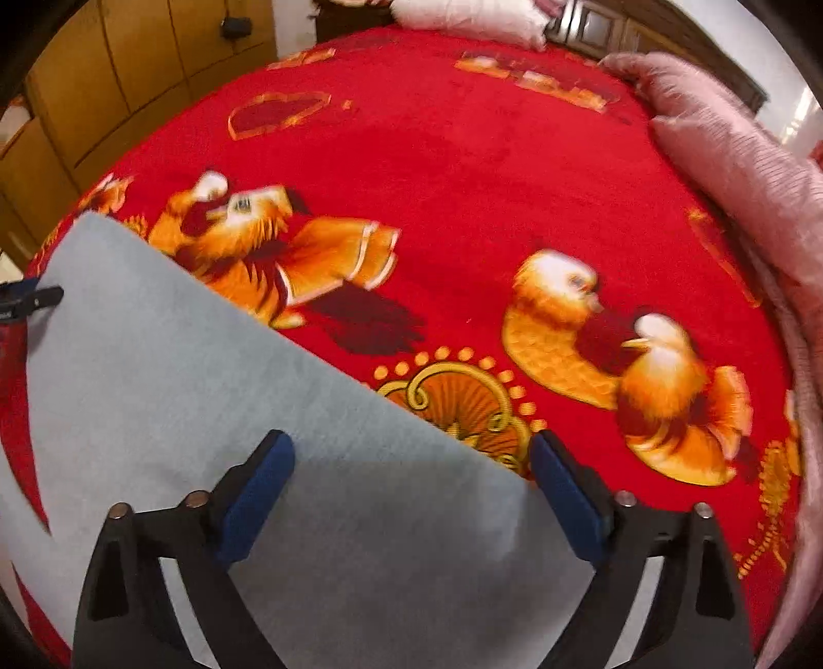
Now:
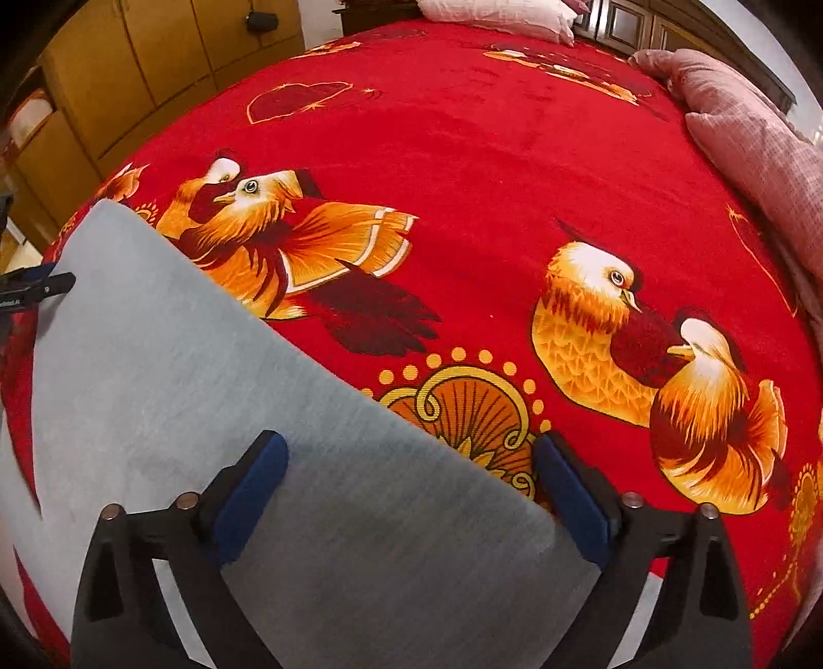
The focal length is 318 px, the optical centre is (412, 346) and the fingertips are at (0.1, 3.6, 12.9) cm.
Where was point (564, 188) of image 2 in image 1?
[532, 201]
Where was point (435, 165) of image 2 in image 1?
[415, 182]
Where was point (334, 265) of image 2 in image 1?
[328, 279]
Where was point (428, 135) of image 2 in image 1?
[407, 152]
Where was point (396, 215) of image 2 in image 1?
[382, 233]
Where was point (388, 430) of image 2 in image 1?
[389, 421]
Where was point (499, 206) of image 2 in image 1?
[475, 220]
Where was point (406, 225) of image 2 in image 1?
[392, 241]
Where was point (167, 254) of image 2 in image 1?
[163, 268]
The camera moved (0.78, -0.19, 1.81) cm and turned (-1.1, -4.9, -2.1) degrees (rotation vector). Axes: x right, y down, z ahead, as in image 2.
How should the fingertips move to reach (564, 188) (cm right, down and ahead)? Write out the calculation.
Match in image 1: (532, 201)
Lens distortion: too large to triangulate
Depth ~ 16.4 cm
Right of the camera ~ 9.5 cm
Down from the camera ~ -9.8 cm
Offset = (right, down, depth) - fingertips = (9.5, -9.8, 16.4) - (0.1, 3.6, 12.9) = (9.4, -13.4, 3.5) cm
Would the fingertips close on that exact spot? no
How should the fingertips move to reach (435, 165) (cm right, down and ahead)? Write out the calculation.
Match in image 1: (415, 182)
Lens distortion: too large to triangulate
Depth ~ 17.1 cm
Right of the camera ~ 1.4 cm
Down from the camera ~ -11.0 cm
Offset = (right, down, depth) - fingertips = (1.4, -11.0, 17.1) - (0.1, 3.6, 12.9) = (1.3, -14.6, 4.2) cm
Would the fingertips close on that exact spot? no
